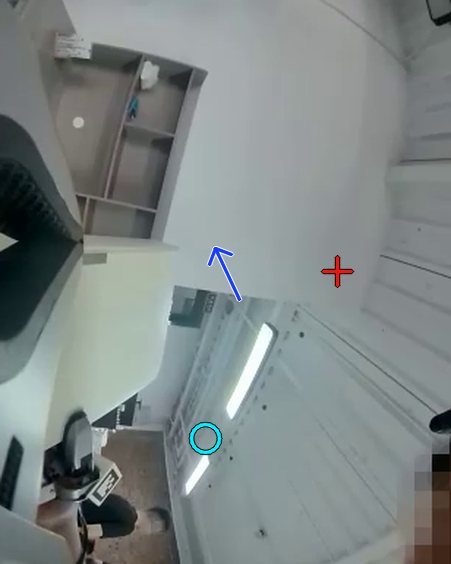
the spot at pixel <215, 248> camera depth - 109.5 centimetres.
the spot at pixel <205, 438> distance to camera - 384.7 centimetres.
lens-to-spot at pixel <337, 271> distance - 145.3 centimetres.
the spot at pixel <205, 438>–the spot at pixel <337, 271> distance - 397.0 centimetres.
